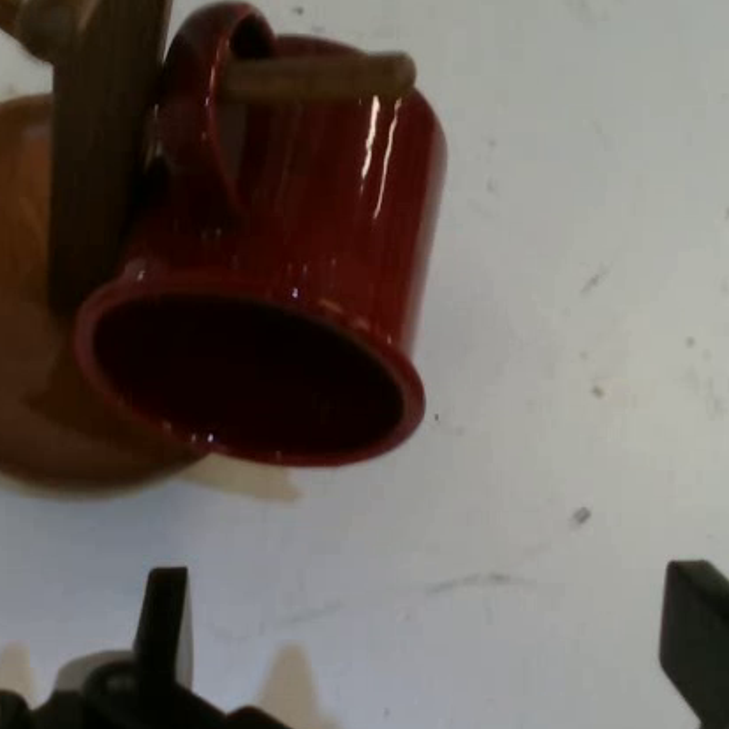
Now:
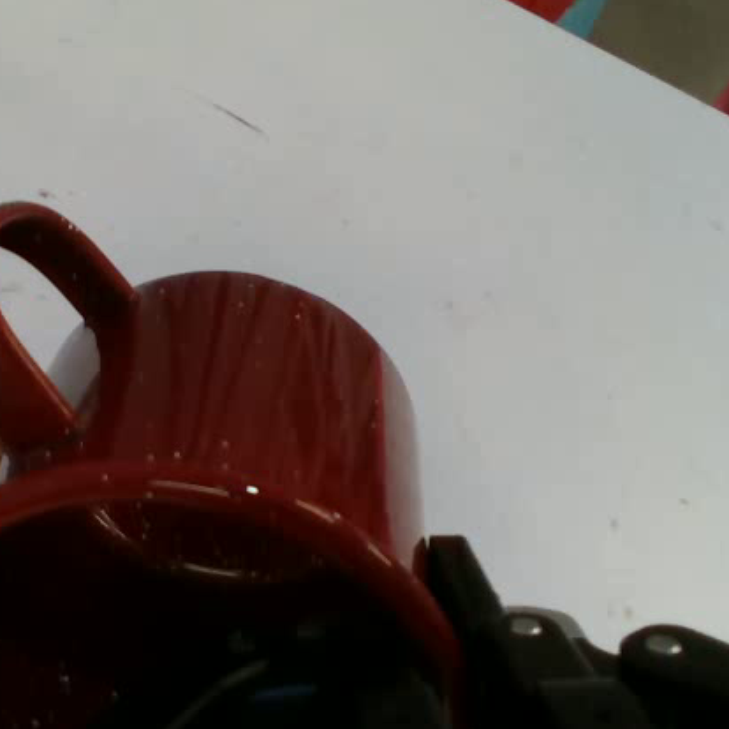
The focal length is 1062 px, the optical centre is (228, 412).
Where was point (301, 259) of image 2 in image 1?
out of view
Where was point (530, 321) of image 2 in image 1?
[661, 22]
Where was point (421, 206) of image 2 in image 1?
out of view
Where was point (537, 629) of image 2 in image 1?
on the gripper
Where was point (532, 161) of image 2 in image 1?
out of view
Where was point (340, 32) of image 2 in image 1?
out of view
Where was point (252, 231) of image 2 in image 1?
out of view
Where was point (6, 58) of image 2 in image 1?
out of view
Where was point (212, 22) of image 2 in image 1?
out of view
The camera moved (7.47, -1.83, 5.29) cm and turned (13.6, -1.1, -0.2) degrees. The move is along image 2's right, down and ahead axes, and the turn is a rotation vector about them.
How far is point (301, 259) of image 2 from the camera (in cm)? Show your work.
Same point in image 1: out of view, so can't triangulate
Estimated depth ≈ 45.0 cm
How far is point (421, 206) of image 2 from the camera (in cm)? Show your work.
Same point in image 1: out of view, so can't triangulate
Estimated depth ≈ 47.6 cm
